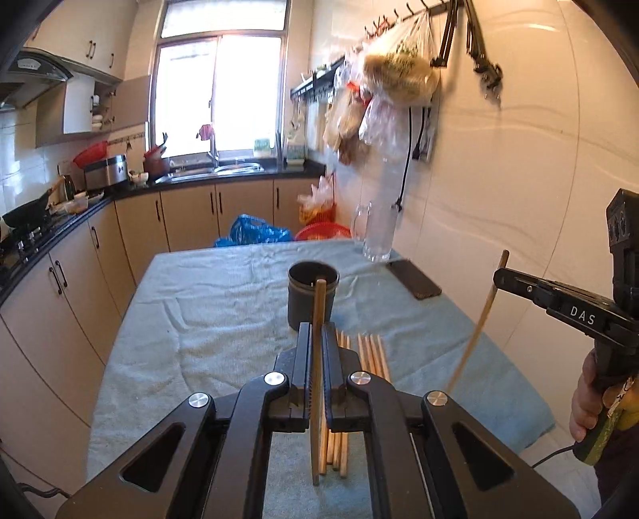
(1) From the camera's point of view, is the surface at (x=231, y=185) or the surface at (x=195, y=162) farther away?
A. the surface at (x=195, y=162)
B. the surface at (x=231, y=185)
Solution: A
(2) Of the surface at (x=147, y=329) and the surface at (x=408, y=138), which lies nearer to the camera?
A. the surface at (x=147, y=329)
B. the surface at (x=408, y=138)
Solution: A
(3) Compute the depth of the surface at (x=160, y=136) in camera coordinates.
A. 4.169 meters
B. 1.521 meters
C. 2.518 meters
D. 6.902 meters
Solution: B
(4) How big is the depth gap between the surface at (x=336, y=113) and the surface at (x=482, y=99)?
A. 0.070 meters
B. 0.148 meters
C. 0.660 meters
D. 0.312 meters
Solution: C
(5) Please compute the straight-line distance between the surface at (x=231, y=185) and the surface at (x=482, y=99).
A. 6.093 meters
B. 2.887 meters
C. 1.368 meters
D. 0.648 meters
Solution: C
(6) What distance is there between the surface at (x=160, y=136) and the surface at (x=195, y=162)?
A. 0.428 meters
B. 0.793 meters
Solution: A
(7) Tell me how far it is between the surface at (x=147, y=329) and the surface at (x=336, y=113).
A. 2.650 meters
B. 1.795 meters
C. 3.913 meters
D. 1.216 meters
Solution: D
